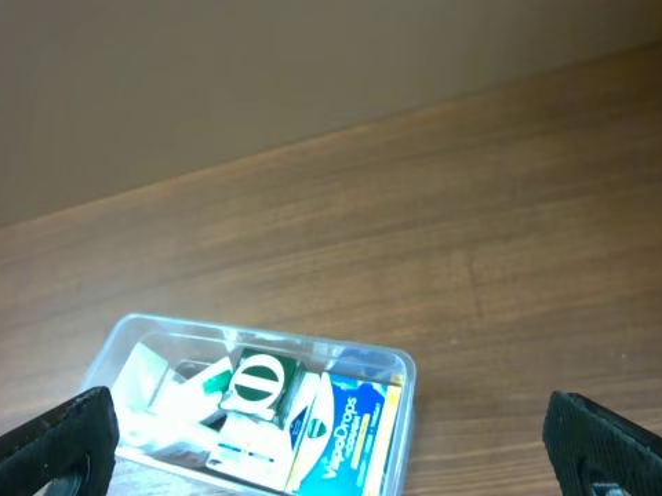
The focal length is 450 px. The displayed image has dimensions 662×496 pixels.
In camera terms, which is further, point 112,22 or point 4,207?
point 4,207

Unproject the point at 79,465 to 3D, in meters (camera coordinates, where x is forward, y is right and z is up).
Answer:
(0.082, -0.046, -0.040)

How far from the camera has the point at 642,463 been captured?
66 millimetres

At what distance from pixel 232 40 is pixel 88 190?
392 mm

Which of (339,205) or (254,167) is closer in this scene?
(339,205)

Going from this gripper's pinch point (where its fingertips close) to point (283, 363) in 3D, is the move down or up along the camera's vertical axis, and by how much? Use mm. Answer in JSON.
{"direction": "down", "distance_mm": 75}

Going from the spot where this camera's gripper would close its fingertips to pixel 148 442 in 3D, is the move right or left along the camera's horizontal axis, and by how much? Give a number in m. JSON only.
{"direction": "left", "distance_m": 0.188}

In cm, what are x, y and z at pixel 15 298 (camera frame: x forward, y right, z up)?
(70.7, -49.3, -7.9)

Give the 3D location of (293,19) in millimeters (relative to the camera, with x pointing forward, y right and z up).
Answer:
(592, -50, 303)

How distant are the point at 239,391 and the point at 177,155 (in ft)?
1.541

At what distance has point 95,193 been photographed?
0.799 m

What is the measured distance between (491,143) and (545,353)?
314mm

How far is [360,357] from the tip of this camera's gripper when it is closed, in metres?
0.305

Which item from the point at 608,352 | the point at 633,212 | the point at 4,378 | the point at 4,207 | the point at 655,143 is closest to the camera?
the point at 608,352

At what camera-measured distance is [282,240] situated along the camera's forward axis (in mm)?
618

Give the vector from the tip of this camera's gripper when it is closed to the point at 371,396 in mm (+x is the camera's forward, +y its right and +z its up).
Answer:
(321, 36, -104)

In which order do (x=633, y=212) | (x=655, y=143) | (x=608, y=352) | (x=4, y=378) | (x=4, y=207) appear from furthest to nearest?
1. (x=4, y=207)
2. (x=4, y=378)
3. (x=655, y=143)
4. (x=633, y=212)
5. (x=608, y=352)

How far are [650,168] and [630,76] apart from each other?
0.189 meters

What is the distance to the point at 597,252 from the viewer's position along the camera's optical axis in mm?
475

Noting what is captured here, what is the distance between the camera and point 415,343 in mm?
472

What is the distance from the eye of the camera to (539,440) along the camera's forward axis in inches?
15.14

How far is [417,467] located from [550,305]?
212 mm

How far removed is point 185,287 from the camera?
0.616 meters

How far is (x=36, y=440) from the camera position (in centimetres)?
7.1

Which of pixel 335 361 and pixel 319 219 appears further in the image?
pixel 319 219

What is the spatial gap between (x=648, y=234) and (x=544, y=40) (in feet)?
1.104

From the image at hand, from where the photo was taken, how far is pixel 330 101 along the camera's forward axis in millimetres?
693
